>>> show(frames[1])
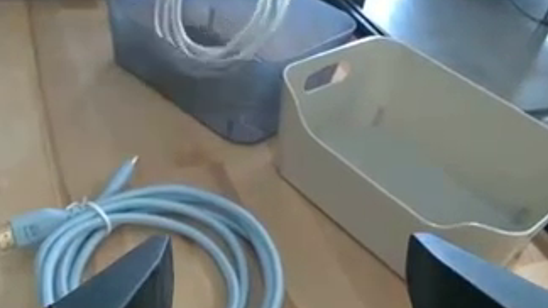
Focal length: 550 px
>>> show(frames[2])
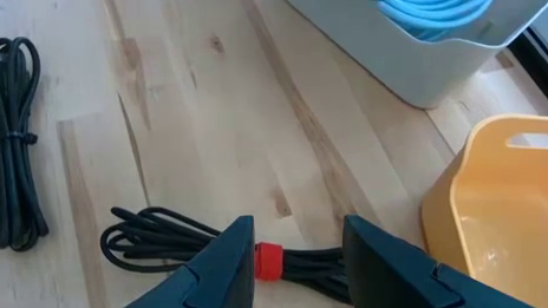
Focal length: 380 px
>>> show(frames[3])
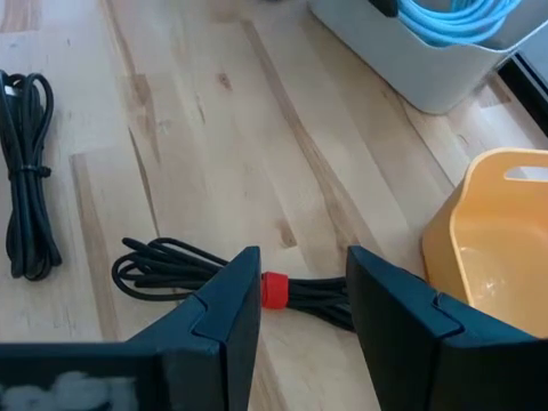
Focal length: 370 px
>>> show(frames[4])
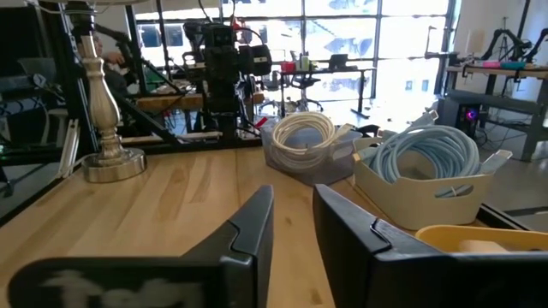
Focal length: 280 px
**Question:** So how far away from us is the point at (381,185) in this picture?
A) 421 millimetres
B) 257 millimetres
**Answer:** A

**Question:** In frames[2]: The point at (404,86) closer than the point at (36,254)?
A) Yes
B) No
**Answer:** B

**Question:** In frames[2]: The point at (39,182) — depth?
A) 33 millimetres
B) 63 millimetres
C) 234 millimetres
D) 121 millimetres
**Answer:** C

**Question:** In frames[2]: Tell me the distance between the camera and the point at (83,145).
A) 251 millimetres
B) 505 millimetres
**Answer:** A

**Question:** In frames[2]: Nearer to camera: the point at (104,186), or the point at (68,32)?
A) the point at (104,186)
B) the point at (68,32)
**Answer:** A

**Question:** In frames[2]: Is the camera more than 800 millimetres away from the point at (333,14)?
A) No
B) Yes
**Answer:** A

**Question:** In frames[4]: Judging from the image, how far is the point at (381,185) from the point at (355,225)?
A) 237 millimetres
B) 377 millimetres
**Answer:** B

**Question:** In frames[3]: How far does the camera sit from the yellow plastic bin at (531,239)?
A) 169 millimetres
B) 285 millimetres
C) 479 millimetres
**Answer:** B

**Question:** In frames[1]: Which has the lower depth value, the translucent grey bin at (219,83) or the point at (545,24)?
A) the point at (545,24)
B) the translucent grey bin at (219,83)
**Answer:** B

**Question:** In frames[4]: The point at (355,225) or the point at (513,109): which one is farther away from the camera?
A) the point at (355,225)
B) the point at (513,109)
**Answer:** B

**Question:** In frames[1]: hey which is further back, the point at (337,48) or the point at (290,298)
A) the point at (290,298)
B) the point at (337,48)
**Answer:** B

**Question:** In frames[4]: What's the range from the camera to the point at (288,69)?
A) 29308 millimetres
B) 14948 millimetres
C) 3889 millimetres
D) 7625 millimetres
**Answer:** C

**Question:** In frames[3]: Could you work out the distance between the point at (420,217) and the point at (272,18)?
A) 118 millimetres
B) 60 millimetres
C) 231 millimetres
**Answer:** C

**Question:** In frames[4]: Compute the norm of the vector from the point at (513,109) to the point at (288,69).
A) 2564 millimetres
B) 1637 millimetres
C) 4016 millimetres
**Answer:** A

